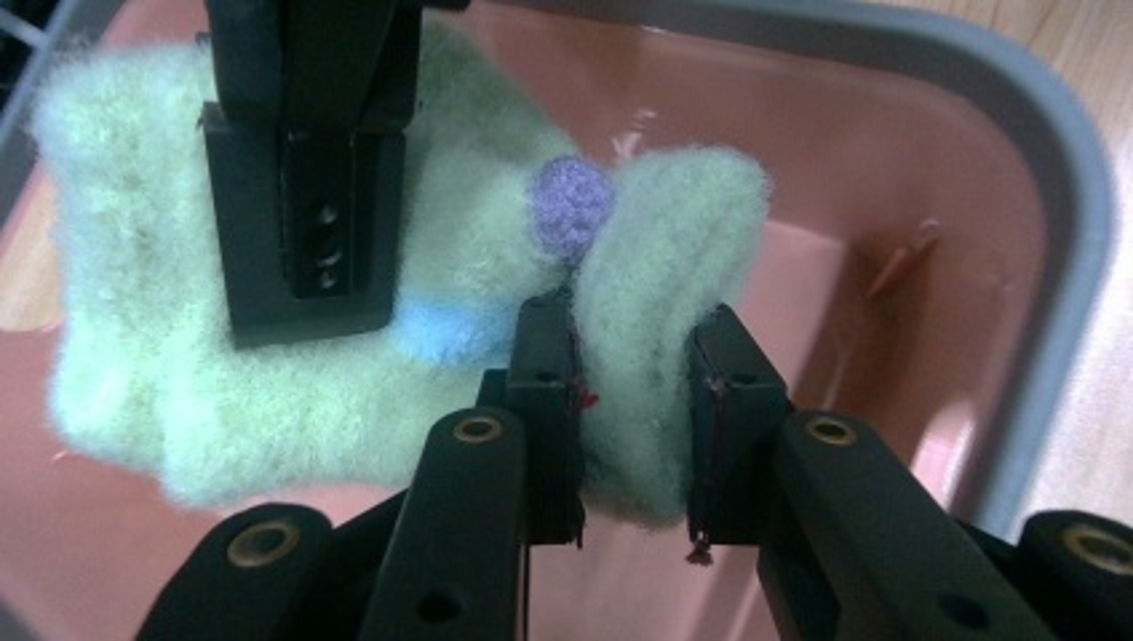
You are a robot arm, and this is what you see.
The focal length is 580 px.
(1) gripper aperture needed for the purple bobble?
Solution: ~1.2 centimeters.
